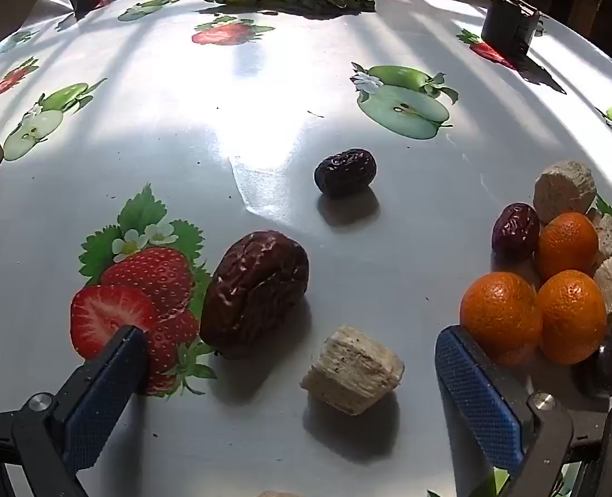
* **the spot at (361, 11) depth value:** 291 mm
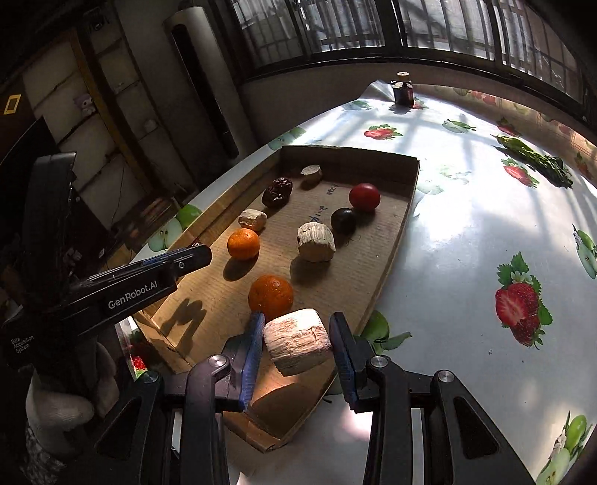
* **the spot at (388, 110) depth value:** 440 mm
